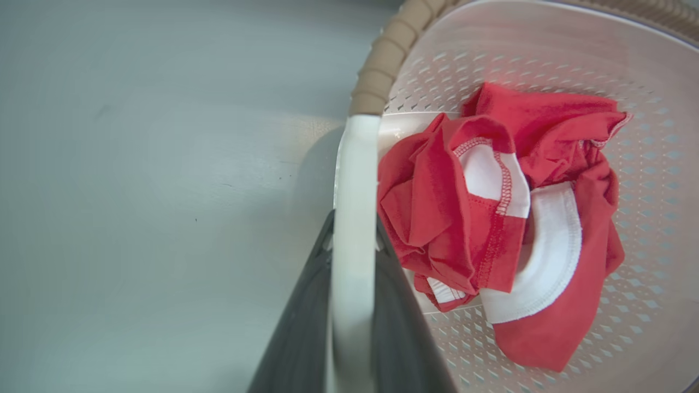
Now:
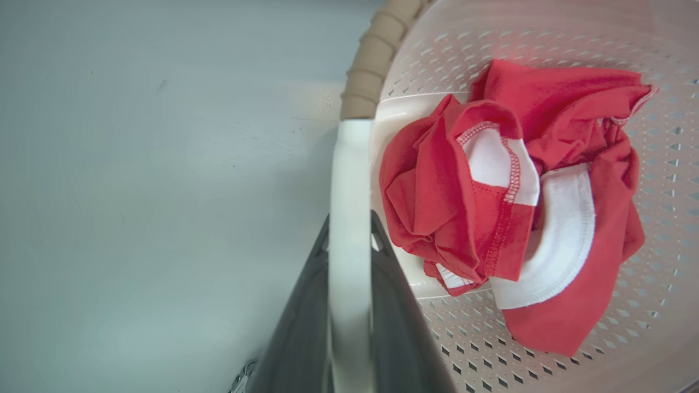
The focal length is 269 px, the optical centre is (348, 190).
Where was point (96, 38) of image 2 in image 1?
out of view
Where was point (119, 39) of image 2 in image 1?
out of view
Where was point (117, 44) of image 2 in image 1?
out of view
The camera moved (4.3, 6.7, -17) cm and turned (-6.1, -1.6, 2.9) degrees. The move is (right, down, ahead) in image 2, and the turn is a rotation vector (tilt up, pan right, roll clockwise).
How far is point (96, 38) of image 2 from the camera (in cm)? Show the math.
Same point in image 1: out of view, so can't triangulate
Estimated depth: about 25.5 cm
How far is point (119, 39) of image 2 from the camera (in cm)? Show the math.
Same point in image 1: out of view, so can't triangulate
Estimated depth: about 25.7 cm
